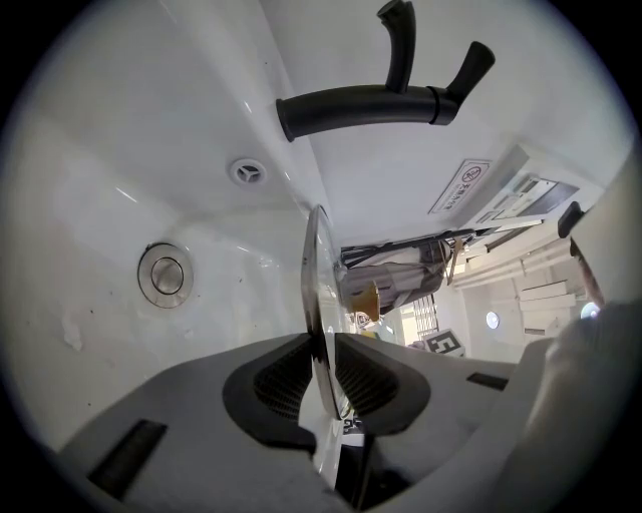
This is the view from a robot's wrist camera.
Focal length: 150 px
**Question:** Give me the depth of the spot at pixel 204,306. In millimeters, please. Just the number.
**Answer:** 133

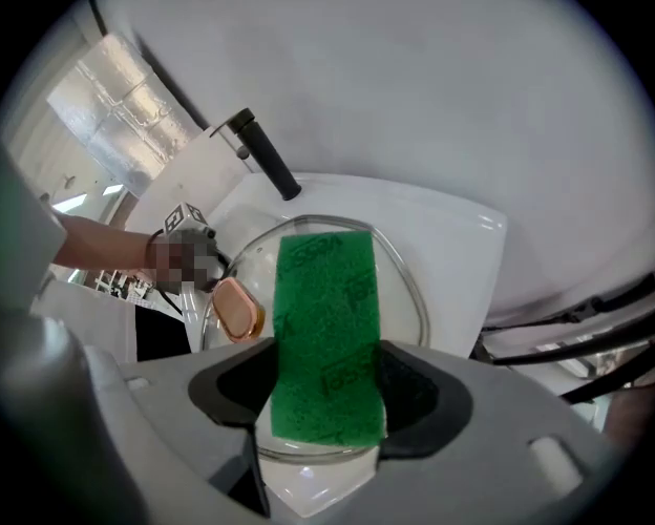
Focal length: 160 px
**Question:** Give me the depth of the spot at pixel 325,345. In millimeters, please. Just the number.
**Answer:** 86

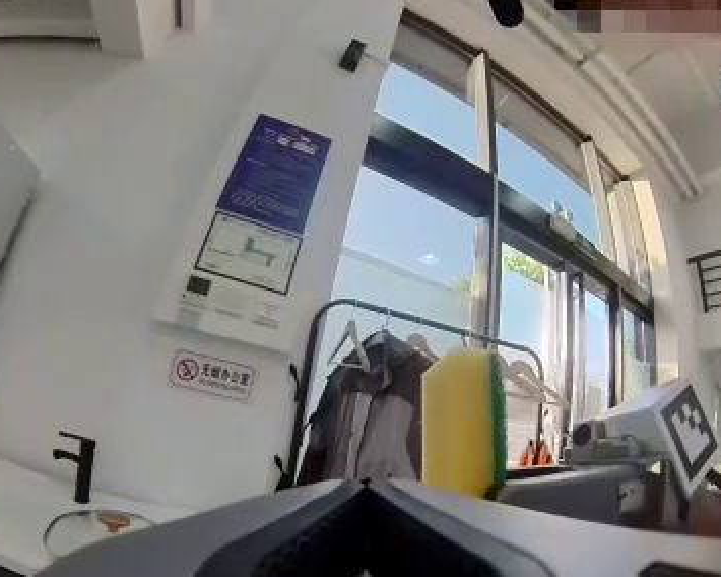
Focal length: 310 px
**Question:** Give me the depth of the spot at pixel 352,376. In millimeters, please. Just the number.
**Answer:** 1048

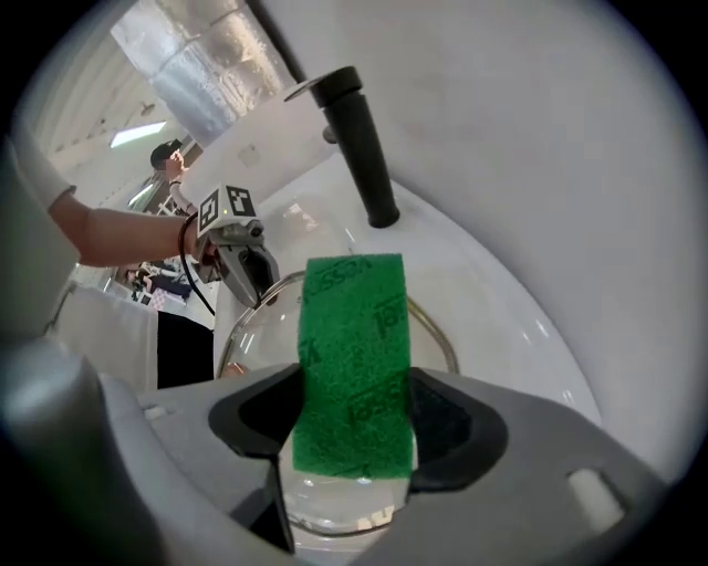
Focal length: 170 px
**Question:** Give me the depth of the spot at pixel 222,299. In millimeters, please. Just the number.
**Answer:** 285

